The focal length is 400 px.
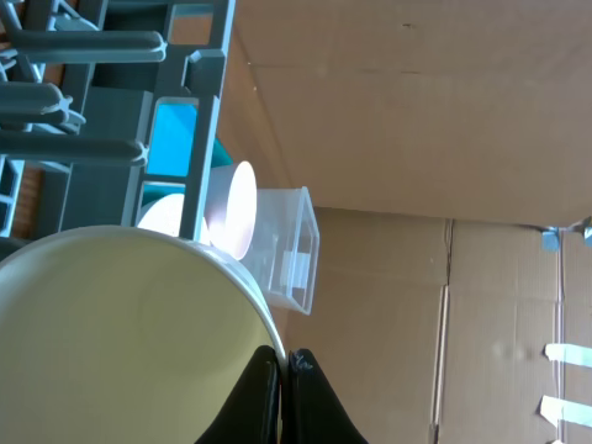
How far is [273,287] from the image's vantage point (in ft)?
1.99

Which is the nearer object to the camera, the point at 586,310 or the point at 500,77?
the point at 500,77

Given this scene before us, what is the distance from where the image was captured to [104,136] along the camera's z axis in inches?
9.53

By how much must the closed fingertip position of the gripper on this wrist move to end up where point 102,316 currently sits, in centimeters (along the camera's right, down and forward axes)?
(-5.9, -0.3, 3.2)

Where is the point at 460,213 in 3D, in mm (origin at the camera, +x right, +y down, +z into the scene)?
(459, -23, 1132)

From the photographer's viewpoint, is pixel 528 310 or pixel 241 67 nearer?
pixel 241 67

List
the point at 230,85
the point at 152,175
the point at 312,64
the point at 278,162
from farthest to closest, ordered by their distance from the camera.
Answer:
the point at 278,162 > the point at 312,64 > the point at 230,85 > the point at 152,175

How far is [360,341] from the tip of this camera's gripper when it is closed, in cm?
114.7

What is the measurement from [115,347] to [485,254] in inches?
48.07

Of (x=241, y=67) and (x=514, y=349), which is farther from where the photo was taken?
(x=514, y=349)

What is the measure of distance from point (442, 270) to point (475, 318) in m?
0.16

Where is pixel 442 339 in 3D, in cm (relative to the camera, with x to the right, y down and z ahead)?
(41.4, 33.5, 114.7)

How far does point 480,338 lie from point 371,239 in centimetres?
40.8

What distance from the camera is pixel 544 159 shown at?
775 mm

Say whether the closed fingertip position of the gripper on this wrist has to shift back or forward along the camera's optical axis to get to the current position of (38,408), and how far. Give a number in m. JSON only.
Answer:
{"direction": "forward", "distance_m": 0.019}

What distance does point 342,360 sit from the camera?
117.4cm

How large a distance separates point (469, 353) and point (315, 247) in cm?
57.8

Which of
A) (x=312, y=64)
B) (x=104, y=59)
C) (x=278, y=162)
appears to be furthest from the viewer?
(x=278, y=162)

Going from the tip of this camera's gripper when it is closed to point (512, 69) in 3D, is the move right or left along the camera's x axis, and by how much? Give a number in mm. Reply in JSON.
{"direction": "right", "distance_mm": 297}

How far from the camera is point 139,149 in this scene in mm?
179

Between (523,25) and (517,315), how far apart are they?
0.90 m

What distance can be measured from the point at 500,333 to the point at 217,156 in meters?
1.00

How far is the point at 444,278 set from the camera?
1.19 metres

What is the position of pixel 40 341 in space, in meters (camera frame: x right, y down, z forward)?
(-0.075, 0.035, 0.114)

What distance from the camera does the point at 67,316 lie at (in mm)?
119

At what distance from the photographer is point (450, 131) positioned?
2.370 ft

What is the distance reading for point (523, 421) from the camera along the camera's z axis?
1065 mm
